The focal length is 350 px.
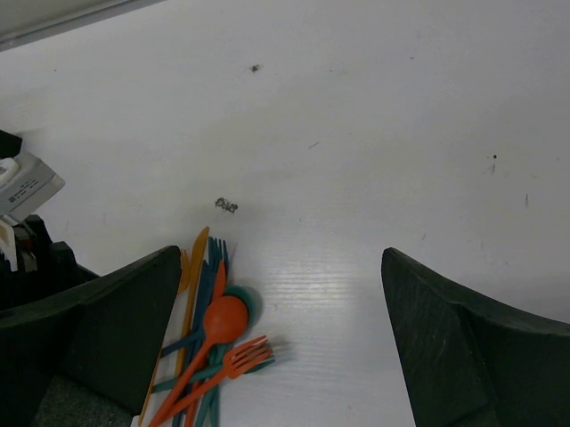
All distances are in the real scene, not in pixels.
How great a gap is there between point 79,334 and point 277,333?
0.884 ft

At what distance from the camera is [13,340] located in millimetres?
62

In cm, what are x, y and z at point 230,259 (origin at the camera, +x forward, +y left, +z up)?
(36.7, 6.6, -5.1)

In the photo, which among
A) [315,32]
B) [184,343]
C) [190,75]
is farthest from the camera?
[190,75]

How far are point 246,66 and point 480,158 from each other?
280 mm

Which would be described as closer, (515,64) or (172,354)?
(515,64)

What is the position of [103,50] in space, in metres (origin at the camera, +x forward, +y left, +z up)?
(0.515, 0.282, 0.240)

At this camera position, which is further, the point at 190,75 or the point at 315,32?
the point at 190,75

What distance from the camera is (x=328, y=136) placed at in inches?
14.24

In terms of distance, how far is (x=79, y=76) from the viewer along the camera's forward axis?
520mm

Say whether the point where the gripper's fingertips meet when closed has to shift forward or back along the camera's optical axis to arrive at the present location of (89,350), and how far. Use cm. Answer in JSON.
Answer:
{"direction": "back", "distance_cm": 6.5}

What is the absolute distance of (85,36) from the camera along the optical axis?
0.54m

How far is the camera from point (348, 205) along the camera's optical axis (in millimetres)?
338

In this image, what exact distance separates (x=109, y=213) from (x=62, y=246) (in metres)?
0.21

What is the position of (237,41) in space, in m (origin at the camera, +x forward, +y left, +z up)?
(0.432, 0.069, 0.211)

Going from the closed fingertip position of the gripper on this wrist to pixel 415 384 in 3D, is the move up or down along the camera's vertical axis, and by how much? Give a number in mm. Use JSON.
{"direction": "down", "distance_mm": 35}

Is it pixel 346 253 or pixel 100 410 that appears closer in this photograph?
pixel 100 410

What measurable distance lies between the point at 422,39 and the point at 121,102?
1.276ft

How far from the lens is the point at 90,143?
1.572 ft

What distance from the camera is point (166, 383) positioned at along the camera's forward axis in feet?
1.15

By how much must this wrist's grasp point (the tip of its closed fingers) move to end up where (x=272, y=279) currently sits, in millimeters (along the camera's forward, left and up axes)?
(197, 14, -49)

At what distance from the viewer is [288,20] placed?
41.4 centimetres

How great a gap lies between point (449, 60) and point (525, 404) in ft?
1.15

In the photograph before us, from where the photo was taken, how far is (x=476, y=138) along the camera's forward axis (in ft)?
1.03

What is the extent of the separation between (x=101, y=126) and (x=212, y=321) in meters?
0.33

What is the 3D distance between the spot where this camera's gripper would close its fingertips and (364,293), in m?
0.19

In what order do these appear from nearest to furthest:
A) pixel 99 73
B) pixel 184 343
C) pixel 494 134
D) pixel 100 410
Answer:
pixel 100 410 → pixel 494 134 → pixel 184 343 → pixel 99 73
